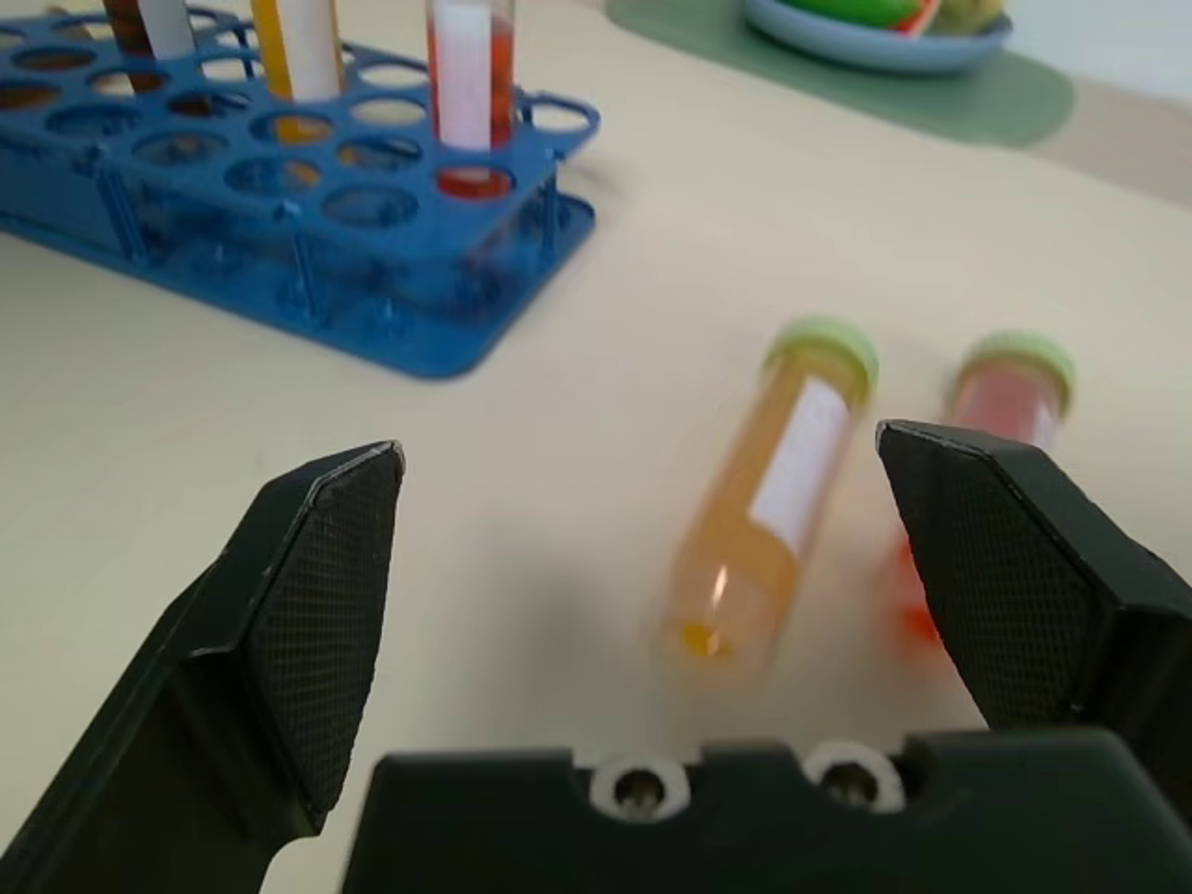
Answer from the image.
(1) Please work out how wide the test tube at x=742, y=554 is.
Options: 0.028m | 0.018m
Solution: 0.028m
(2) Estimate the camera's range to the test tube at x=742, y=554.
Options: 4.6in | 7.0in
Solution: 7.0in
